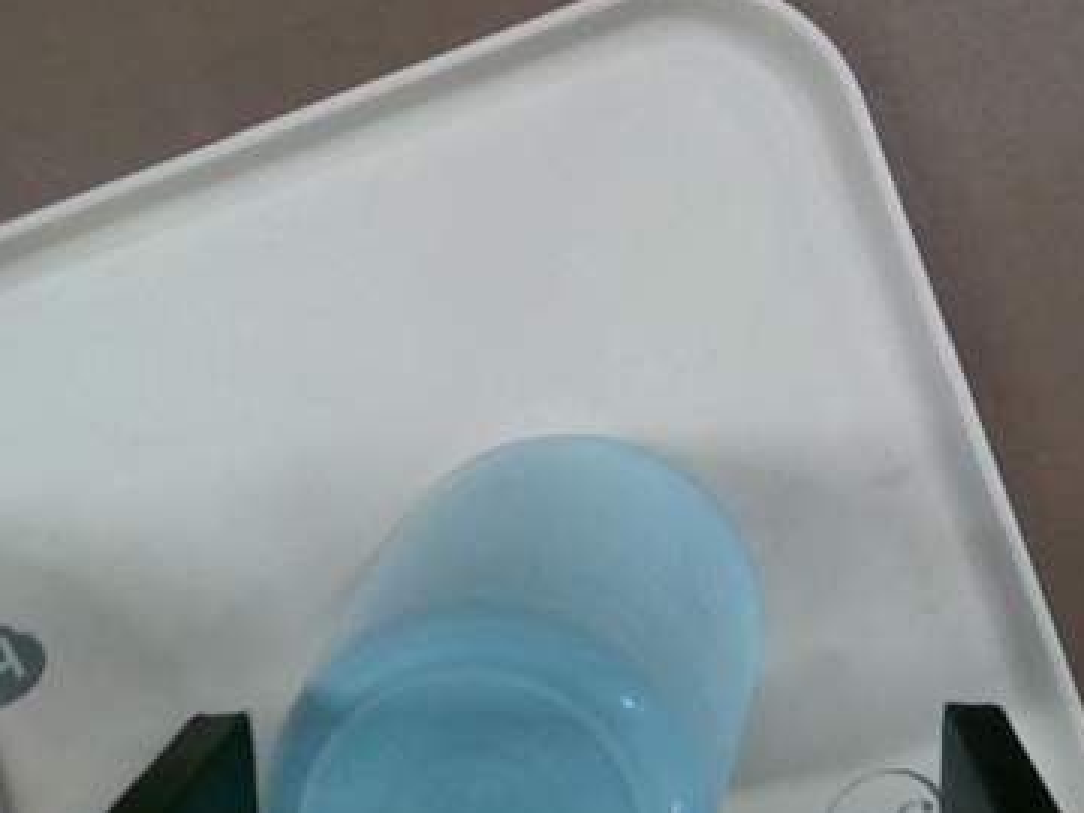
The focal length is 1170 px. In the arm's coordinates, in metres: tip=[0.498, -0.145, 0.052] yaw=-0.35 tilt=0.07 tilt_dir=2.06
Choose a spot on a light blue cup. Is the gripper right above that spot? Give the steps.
Light blue cup: at (504, 757)
Spot straight below the gripper: (604, 731)
Gap right in the image ≈ -0.008 m
Gap up in the image ≈ 0.011 m (as if seen from straight overhead; perspective puts the point's pixel below the landing spot)
Image right, in the arm's axes = (cos(yaw), sin(yaw)) = (cos(-0.35), sin(-0.35)) = (0.939, -0.343)
Image up, in the arm's axes = (-sin(yaw), cos(yaw)) = (0.343, 0.939)
Move = gap right × image right + gap up × image up = -0.008 × (0.939, -0.343) + 0.011 × (0.343, 0.939) = (-0.004, 0.013) m
Goal = tip + move = (0.498, -0.145) + (-0.004, 0.013) = (0.494, -0.132) m
Length of the move = √((-0.004)² + 0.013²) = 0.014 m
Lined up (within 0.02 m)? 0.014 < 0.02, so yes
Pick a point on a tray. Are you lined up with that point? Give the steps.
Tray: at (121, 435)
Spot straight below the gripper: (604, 731)
Gap right in the image ≈ -0.100 m
Gap up in the image ≈ 0.033 m
Image right, in the arm's axes = (cos(yaw), sin(yaw)) = (cos(-0.35), sin(-0.35)) = (0.939, -0.343)
Image up, in the arm's axes = (-sin(yaw), cos(yaw)) = (0.343, 0.939)
Move = gap right × image right + gap up × image up = -0.100 × (0.939, -0.343) + 0.033 × (0.343, 0.939) = (-0.083, 0.065) m
Goal = tip + move = (0.498, -0.145) + (-0.083, 0.065) = (0.415, -0.080) m
Length of the move = √((-0.083)² + 0.065²) = 0.105 m
Lined up (within 0.02 m)? 0.105 ≥ 0.02, so no
